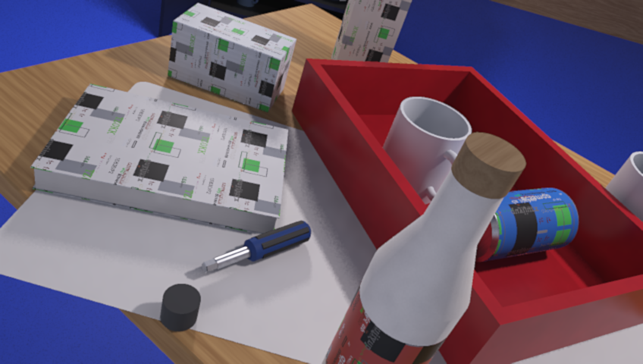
Quick one: the screwdriver at 263,246 or the spot at 363,115, which is farther out from the camera?
Answer:
The more distant is the spot at 363,115.
Quick one: the can at 528,224 or the box at 230,56, which is farther out from the camera?
Answer:
The more distant is the box.
Quick one: the cap at 180,307 or the spot at 446,276, which is farther out from the camera?
Answer:
The more distant is the cap at 180,307.
Quick one: the spot at 327,118 or the spot at 375,113, which is farther out from the camera?
Answer:
The more distant is the spot at 375,113.
Quick one: the spot at 359,130 or the spot at 481,114, which is farther out from the camera?
Answer:
The more distant is the spot at 481,114.
Please report the distance between the lens and the spot at 486,189.
Answer:
About 0.249 m from the camera.
Estimate how far the screwdriver at 263,246 lies from the can at 528,224 in the physical scene.
Answer:
I'd say 0.259 m.
